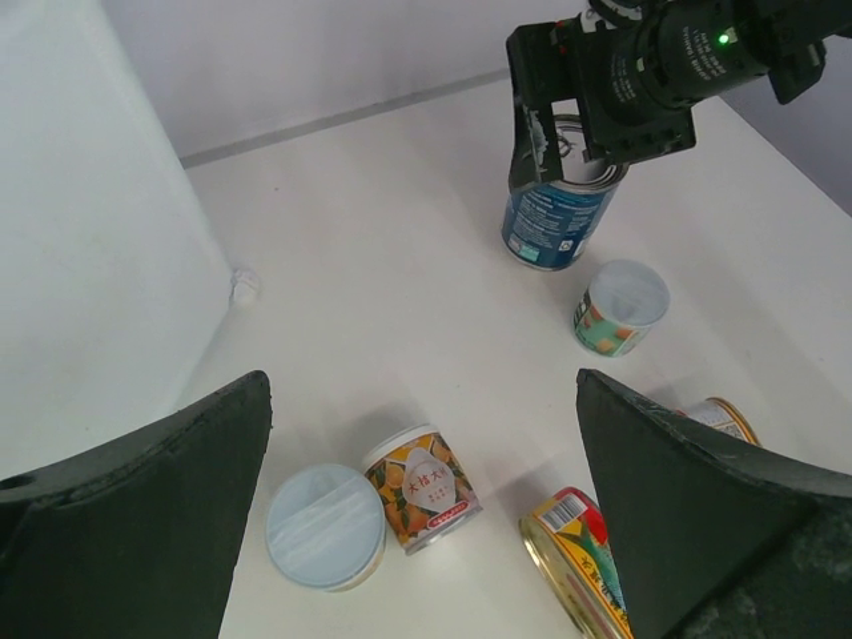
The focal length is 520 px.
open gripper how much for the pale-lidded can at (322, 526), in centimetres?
7.4 cm.

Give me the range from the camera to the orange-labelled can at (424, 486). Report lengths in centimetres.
35.8 cm.

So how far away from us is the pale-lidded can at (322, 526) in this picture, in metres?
0.323 m.

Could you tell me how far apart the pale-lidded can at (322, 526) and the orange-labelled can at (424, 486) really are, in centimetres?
7.3 cm.

